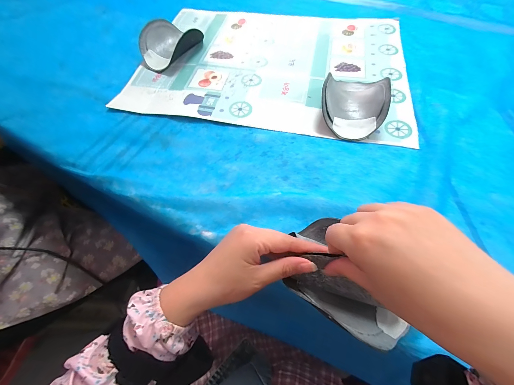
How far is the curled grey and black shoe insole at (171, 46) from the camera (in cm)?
48.8
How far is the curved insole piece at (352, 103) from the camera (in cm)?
37.6
